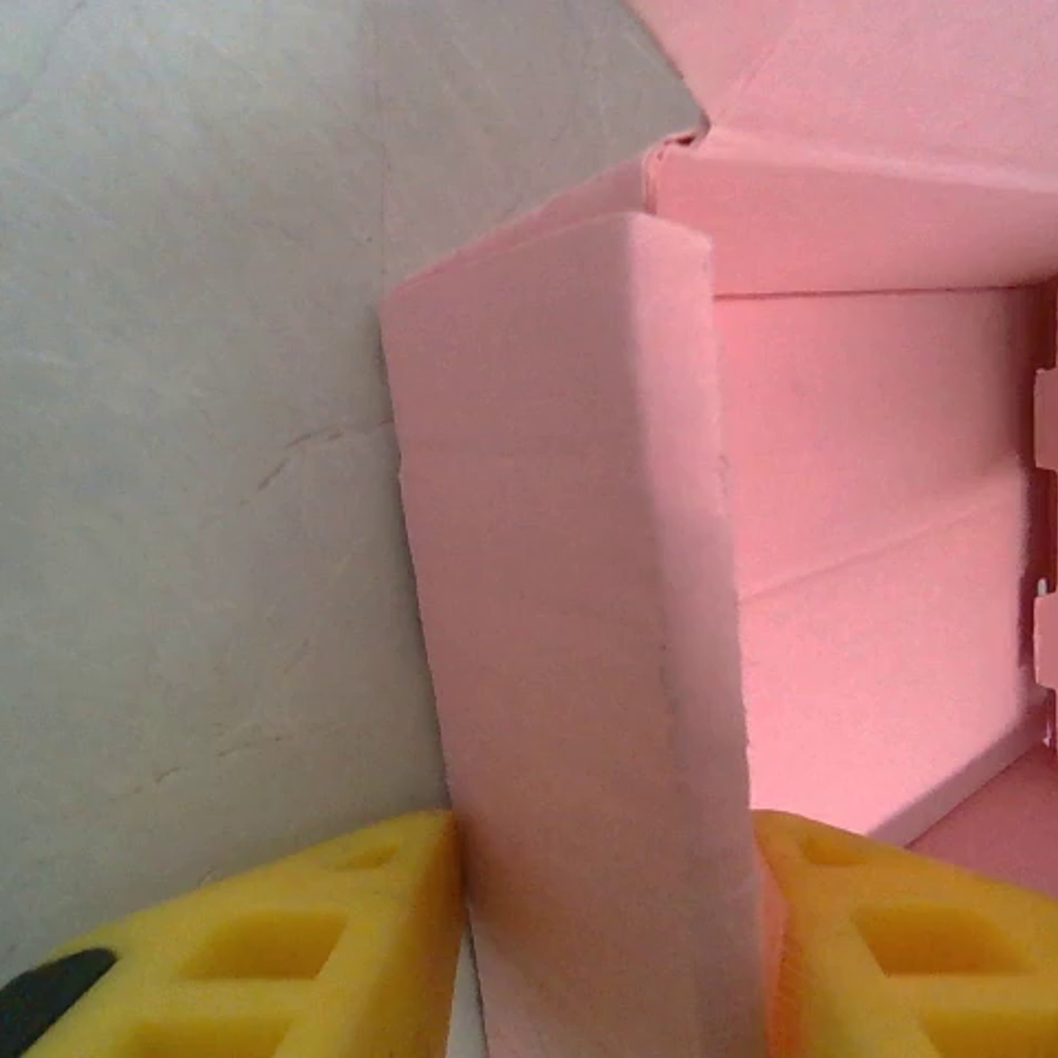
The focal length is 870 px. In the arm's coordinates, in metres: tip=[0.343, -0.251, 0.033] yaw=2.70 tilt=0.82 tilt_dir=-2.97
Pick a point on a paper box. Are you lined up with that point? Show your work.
Paper box: pixel (653, 446)
Where the gripper would land, going straight down: (528, 829)
Error right in the image ≈ -0.021 m (measured parallel to the ground, though from here the point appears right of the landing spot)
Error up in the image ≈ 0.041 m
Image right, in the arm's axes = (cos(yaw), sin(yaw)) = (cos(2.70), sin(2.70)) = (-0.904, 0.427)
Image up, in the arm's axes = (-sin(yaw), cos(yaw)) = (-0.427, -0.904)
Move = error right × image right + error up × image up = -0.021 × (-0.904, 0.427) + 0.041 × (-0.427, -0.904) = (0.001, -0.046) m
New position = tip + move = (0.343, -0.251) + (0.001, -0.046) = (0.344, -0.297) m
Distance to move = √(0.001² + (-0.046)²) = 0.046 m
Lined up (within 0.02 m)? 0.046 ≥ 0.02, so no
